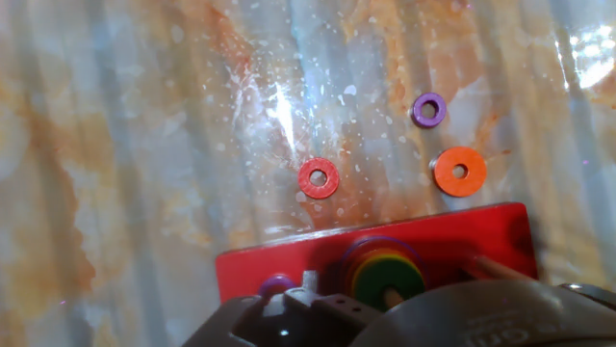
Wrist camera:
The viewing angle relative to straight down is 1°.
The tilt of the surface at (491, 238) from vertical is 89°.
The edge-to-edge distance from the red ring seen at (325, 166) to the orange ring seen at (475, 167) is 6 cm.
